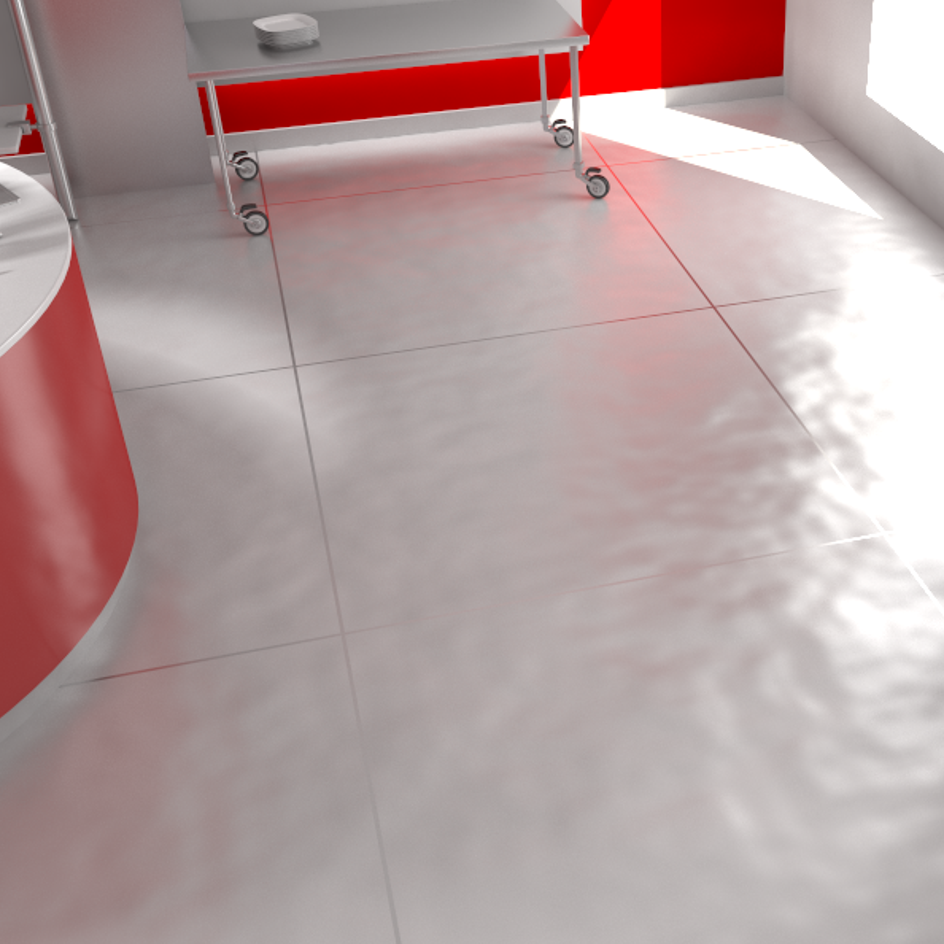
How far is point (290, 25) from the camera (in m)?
5.56
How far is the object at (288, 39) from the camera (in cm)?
559.0
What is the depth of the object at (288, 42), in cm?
559.6
